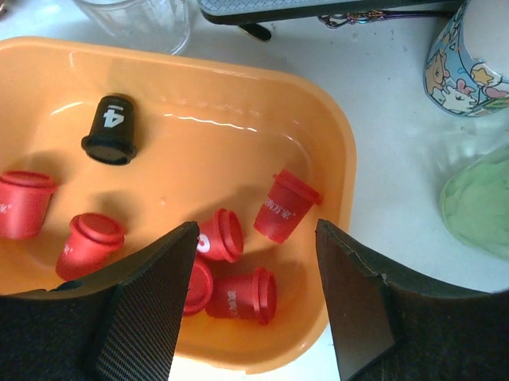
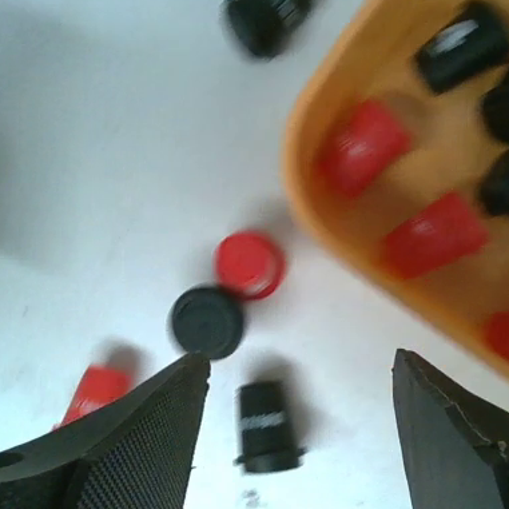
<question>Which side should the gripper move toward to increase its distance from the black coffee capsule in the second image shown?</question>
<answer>left</answer>
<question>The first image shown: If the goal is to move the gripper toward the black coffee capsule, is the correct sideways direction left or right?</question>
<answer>left</answer>
